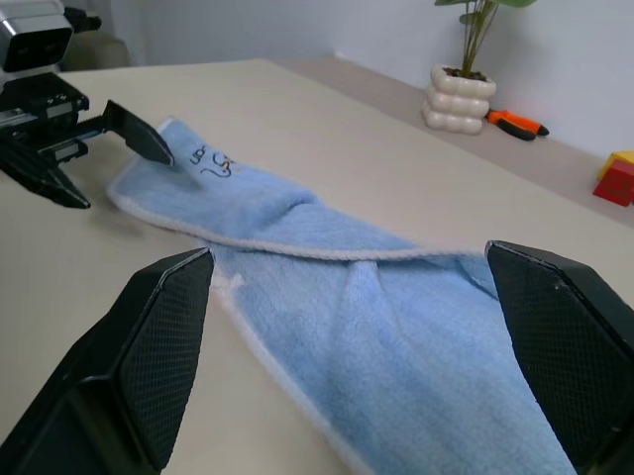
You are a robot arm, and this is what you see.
### Looking at this photo, what's the depth of point [155, 448]?
About 6.6 centimetres from the camera.

### Where along the depth axis is point [470, 130], counting from the camera?
It's about 60.8 centimetres away.

### Work out how far point [617, 194] is from the camera's viewpoint.
About 45.8 centimetres from the camera.

### What is the depth value of point [345, 199]?
Somewhere near 38.1 centimetres.

### What depth would a depth sensor at the camera report for point [180, 368]?
About 7.8 centimetres from the camera.

### What's the distance to point [409, 448] from the camera position?
About 18.8 centimetres.

### How far away does point [131, 134] sit from the point where this was shot?
Estimated at 31.7 centimetres.

